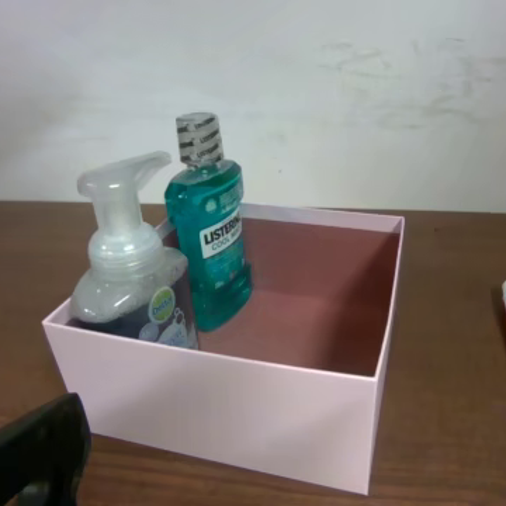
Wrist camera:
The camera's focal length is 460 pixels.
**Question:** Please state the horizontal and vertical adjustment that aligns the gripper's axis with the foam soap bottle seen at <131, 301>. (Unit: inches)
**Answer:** Left by 4.0 in / down by 2.6 in.

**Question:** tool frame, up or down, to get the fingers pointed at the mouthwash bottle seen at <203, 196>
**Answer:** Down.

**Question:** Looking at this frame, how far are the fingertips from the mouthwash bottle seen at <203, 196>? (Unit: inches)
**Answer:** 10.4 in.

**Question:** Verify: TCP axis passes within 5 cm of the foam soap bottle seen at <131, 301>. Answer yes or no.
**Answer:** No.

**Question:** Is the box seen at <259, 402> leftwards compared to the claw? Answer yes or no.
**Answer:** Yes.

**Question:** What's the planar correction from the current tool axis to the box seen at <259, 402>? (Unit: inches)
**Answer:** Left by 1.0 in / down by 4.0 in.

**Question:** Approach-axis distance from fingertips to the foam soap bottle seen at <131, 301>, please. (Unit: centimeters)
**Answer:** 15.6 cm.

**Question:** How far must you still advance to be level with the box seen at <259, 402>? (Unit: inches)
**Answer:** 4.5 in.

